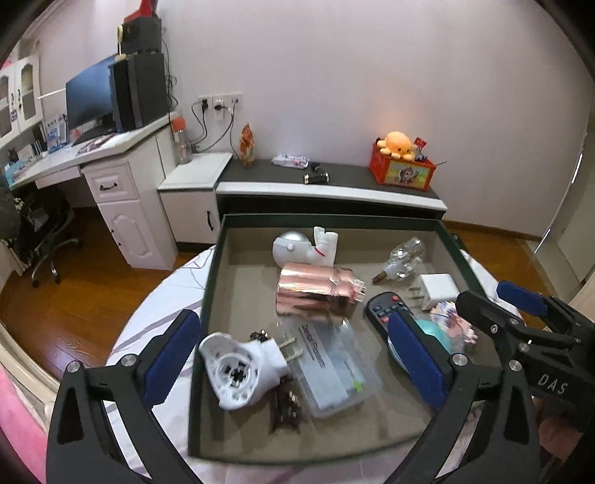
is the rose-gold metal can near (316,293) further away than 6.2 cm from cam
yes
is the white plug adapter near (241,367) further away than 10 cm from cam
yes
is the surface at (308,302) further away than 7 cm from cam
yes
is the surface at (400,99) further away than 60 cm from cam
yes
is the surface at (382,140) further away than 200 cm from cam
no
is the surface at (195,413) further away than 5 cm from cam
yes
